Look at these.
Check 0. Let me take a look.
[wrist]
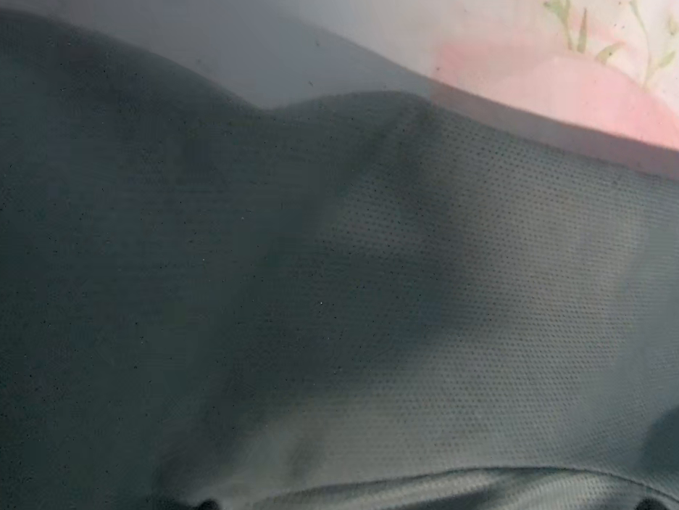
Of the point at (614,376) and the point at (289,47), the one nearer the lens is the point at (289,47).
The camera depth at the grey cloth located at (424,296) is 11.2 cm.
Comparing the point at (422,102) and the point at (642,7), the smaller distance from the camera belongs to the point at (422,102).
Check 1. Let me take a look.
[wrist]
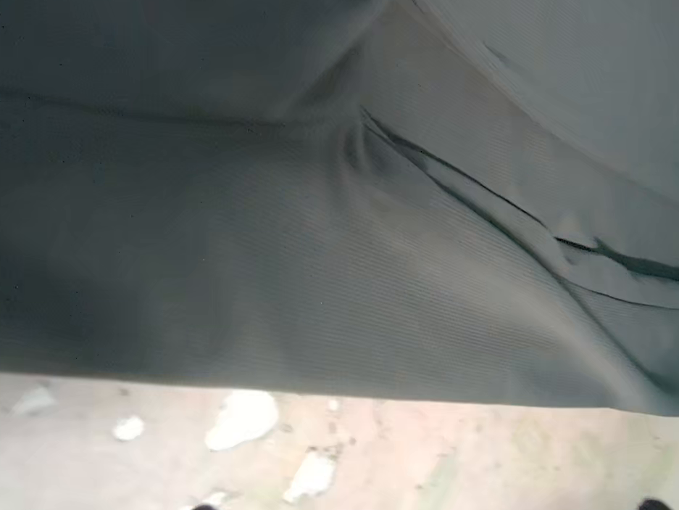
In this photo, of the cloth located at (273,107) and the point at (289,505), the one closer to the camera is the cloth located at (273,107).
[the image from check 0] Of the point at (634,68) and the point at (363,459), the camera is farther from the point at (634,68).
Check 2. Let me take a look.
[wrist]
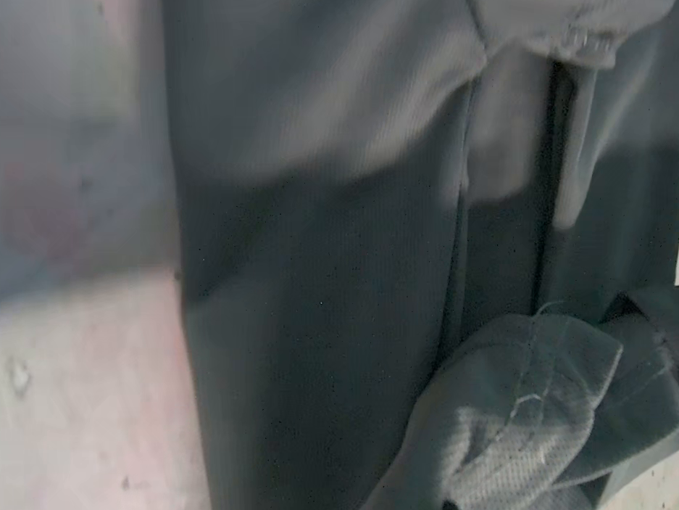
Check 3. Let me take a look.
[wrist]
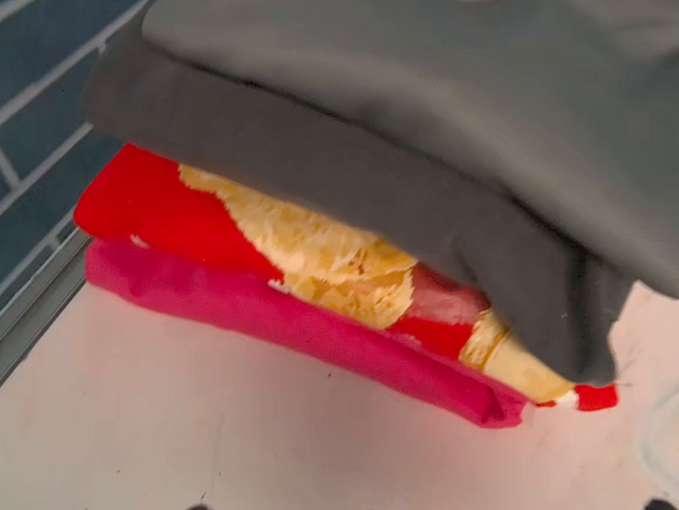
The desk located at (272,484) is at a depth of 22.7 cm.
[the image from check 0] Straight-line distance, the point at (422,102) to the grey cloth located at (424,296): 4.2 cm.
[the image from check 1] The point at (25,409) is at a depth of 13.9 cm.
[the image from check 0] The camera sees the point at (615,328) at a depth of 13.6 cm.
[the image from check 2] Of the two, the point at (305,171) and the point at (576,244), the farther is the point at (576,244).
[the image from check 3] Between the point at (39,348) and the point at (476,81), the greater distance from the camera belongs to the point at (39,348).
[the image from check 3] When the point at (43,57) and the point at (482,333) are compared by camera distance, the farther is the point at (43,57).
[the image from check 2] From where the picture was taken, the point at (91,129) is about 11.4 cm away.
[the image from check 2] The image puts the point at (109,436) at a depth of 13.1 cm.
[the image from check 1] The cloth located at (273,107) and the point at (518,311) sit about 13.0 cm from each other.
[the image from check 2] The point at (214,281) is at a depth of 12.7 cm.
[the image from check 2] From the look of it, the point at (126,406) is 13.1 cm from the camera.
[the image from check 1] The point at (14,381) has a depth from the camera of 13.7 cm.
